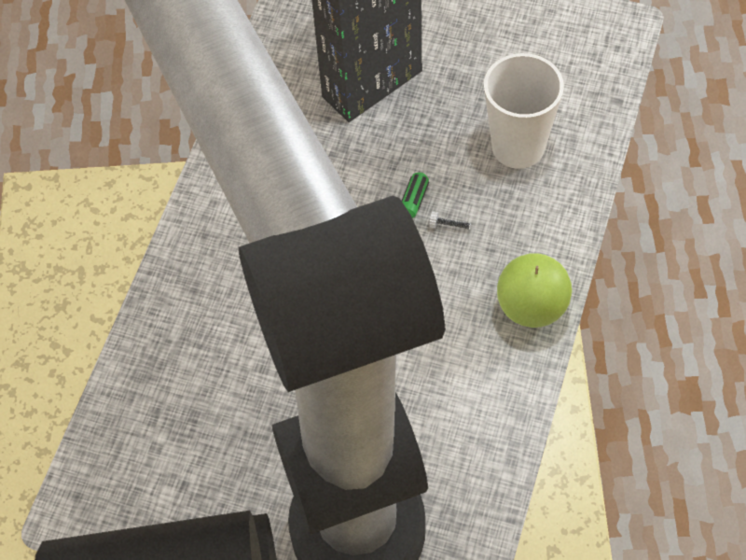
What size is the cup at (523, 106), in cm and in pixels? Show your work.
Real span ≈ 10.4 cm
Edges: (523, 53), (523, 167)
Span in pixels = 167 − 53 = 114 px
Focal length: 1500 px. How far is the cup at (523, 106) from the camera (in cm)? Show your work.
Distance = focal length × real span / span in pixels = 1500 × 10.4 / 114 = 136.8 cm
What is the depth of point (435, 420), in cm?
122.2
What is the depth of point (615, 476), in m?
1.84
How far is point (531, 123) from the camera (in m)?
1.27
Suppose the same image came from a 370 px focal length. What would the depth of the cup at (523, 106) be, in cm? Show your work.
Distance = focal length × real span / span in pixels = 370 × 10.4 / 114 = 33.8 cm
